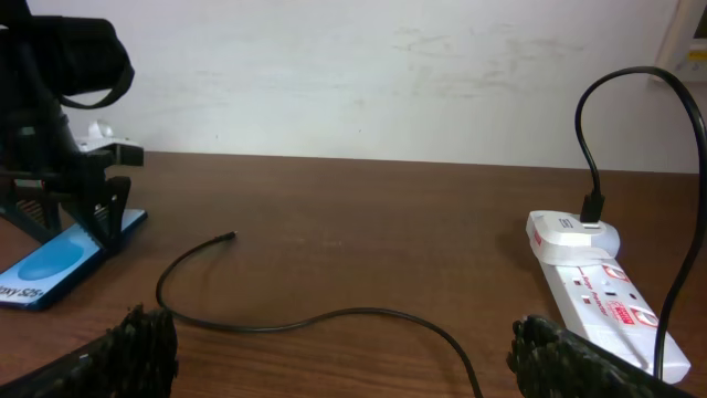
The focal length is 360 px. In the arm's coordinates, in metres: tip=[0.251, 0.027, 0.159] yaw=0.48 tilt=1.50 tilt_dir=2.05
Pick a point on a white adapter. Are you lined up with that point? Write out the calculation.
White adapter: at (604, 310)
Spot straight below the gripper: below the image
Offset right in the image ≈ 0.200 m
Offset up in the image ≈ 0.143 m
Image right, in the arm's axes = (cos(yaw), sin(yaw)) = (cos(0.48), sin(0.48)) = (0.887, 0.462)
Image up, in the arm's axes = (-sin(yaw), cos(yaw)) = (-0.462, 0.887)
Move = offset right × image right + offset up × image up = 0.200 × (0.887, 0.462) + 0.143 × (-0.462, 0.887) = (0.111, 0.219) m
New position = tip + move = (0.251, 0.027) + (0.111, 0.219) = (0.362, 0.246) m
Length of the move = √(0.111² + 0.219²) = 0.246 m
Lined up (within 0.02 m)? 0.246 ≥ 0.02, so no
